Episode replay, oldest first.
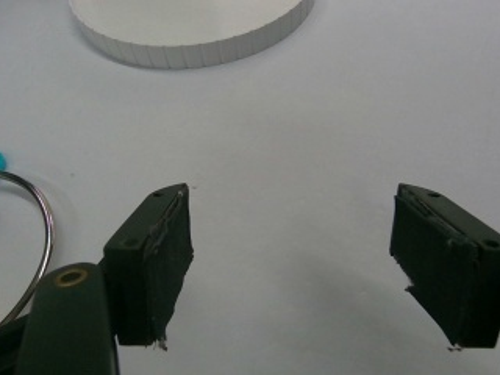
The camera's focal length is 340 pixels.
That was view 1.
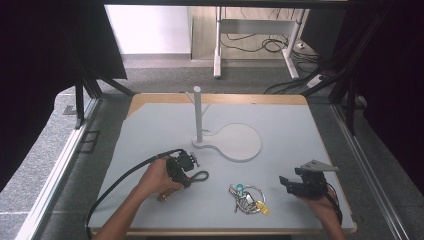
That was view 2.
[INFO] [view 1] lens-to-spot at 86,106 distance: 0.19 metres
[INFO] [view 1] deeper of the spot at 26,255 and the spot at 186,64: The spot at 186,64
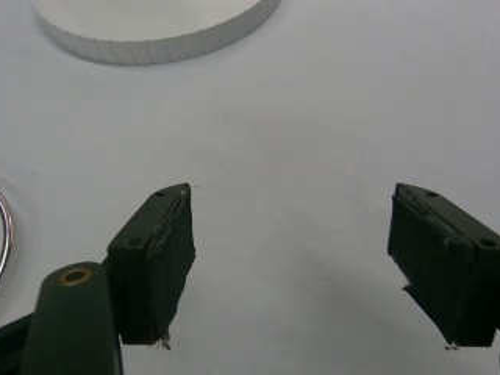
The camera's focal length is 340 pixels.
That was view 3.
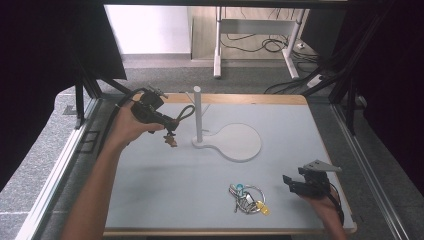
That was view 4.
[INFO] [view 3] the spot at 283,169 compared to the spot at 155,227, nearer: The spot at 155,227
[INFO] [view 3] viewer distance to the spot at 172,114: 0.18 metres
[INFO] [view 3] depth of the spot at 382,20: 0.21 metres
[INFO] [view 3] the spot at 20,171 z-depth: 0.16 metres
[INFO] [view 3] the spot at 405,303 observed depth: 0.12 metres
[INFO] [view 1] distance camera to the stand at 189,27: 0.20 metres
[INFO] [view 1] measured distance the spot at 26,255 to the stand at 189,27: 0.15 metres
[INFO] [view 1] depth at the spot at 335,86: 0.19 metres
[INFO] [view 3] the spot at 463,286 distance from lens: 0.07 metres
